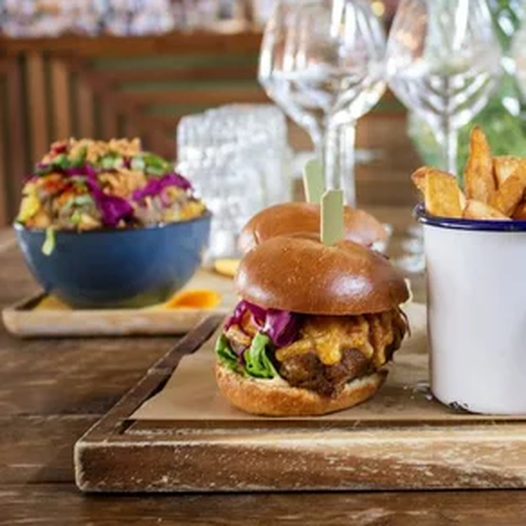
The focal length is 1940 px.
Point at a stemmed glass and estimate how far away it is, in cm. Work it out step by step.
Pixel: (326, 74)
Edge pixels: (316, 0), (346, 202)
Size in the image = sqrt((346 - 316)^2 + (202 - 0)^2) = 204 px
Real size: about 13.6 cm
Depth = focal length * real size / size in the image = 1940 * 13.6 / 204 = 129.3 cm
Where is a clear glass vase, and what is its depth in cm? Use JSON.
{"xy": [517, 33], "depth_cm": 155.5}
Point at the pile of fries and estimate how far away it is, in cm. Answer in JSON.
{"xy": [519, 184], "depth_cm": 91.6}
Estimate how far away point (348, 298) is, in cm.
90.5
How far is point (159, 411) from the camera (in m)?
0.92
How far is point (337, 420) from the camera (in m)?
0.90
